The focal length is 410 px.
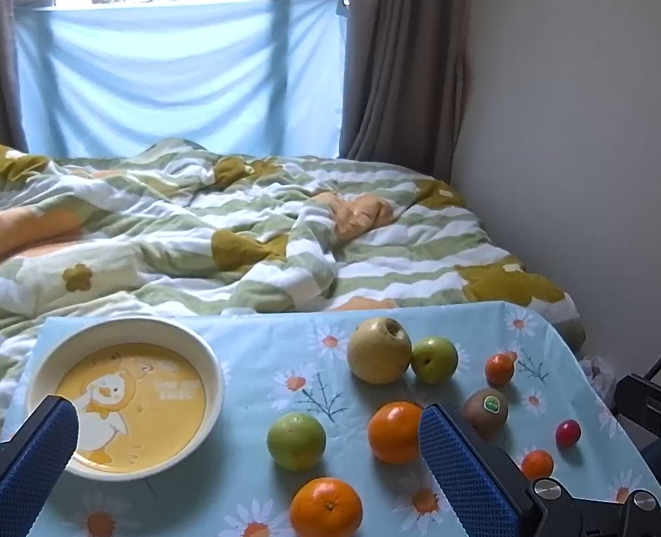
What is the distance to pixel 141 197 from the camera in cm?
96.4

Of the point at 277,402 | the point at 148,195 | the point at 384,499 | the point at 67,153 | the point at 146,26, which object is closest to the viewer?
the point at 384,499

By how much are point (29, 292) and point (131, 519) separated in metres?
0.618

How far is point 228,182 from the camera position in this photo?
1196 millimetres

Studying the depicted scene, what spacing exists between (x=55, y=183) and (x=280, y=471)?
2.912 feet

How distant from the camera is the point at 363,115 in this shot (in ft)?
4.931

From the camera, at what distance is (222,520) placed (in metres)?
0.281

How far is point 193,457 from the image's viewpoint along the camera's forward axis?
12.76 inches

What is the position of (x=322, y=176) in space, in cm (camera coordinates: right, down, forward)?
(-2.0, -29.8, 129.5)

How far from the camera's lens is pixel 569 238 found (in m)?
0.971

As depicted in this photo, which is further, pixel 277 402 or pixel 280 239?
pixel 280 239

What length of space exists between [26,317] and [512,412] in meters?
0.855

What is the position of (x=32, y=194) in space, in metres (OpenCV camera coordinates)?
(-0.723, -0.196, 0.797)

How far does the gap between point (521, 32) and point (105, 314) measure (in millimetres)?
1368

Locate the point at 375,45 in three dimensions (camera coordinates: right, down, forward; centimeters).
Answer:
(19.7, -81.0, 133.1)

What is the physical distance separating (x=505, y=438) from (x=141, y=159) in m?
1.280

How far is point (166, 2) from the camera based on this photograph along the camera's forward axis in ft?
3.878

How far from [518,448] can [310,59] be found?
150.9cm

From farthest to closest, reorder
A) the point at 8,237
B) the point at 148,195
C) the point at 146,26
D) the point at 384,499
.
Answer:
the point at 146,26 → the point at 148,195 → the point at 8,237 → the point at 384,499

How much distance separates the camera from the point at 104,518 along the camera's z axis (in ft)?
0.834

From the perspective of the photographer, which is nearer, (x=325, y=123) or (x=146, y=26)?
(x=146, y=26)

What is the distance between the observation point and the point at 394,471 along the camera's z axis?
346mm

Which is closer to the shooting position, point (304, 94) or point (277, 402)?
point (277, 402)
